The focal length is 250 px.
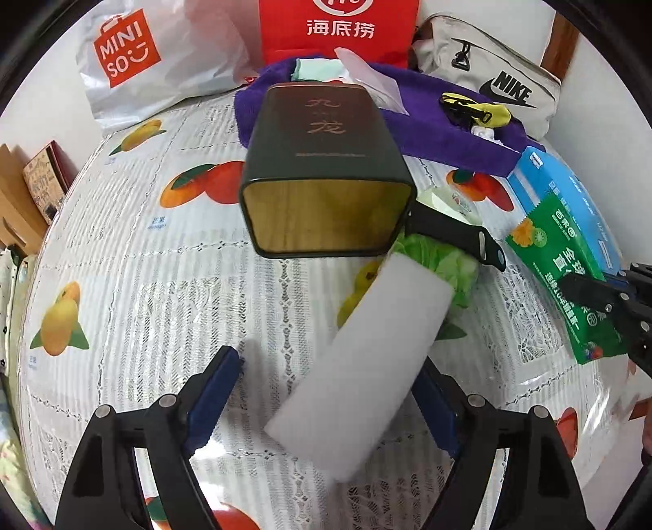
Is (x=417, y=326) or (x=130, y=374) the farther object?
(x=130, y=374)

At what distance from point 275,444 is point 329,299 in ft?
0.268

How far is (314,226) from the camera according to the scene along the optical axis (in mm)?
122

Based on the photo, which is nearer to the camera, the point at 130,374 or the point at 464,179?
the point at 130,374

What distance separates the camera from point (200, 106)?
23.9cm

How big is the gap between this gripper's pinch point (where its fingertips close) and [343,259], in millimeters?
54

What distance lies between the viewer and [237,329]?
0.126 meters

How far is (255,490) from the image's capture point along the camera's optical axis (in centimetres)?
8.9

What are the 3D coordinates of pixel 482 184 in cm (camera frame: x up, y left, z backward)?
(9.8, -15.8, -19.6)

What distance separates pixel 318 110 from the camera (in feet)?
0.385

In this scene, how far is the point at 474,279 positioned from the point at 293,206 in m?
0.110

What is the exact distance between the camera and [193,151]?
19.2 cm

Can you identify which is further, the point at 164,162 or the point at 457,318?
the point at 164,162

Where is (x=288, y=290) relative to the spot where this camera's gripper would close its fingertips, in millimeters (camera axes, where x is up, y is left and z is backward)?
(31, 18, -8)

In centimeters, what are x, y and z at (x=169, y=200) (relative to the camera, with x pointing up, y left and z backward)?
(6.6, 12.1, -16.4)

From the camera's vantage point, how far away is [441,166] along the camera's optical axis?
19.9 centimetres

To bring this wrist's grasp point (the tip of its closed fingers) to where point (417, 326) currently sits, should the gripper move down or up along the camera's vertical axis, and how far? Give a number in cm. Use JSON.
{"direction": "up", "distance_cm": 2.0}

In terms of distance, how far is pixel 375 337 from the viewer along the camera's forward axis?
0.078 m

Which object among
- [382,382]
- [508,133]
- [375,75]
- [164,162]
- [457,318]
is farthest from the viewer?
[508,133]

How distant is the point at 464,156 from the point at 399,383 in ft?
0.741

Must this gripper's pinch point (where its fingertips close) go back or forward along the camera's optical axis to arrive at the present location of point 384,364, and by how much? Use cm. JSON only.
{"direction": "back", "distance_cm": 5.6}

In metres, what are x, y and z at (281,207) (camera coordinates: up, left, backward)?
(0.034, 0.018, -0.108)

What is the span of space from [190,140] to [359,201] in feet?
0.694

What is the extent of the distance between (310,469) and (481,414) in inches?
3.24

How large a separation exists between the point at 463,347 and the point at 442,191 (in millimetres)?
98

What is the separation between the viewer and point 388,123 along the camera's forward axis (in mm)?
175

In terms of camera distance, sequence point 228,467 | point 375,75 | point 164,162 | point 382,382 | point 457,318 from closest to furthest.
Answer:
point 382,382 < point 228,467 < point 457,318 < point 164,162 < point 375,75
